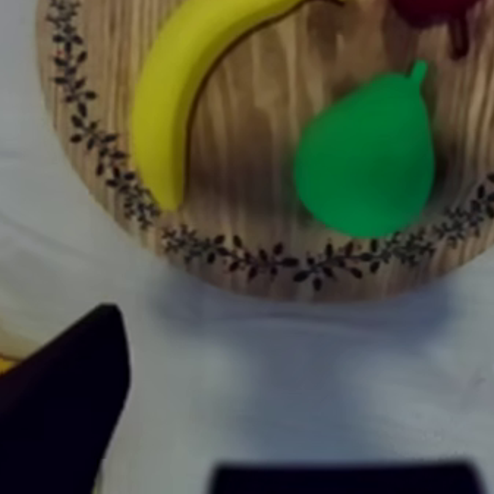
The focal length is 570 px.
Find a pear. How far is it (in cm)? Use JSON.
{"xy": [364, 160], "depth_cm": 27.2}
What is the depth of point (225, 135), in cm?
33.5
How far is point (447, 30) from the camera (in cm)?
30.0
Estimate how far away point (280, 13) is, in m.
0.301
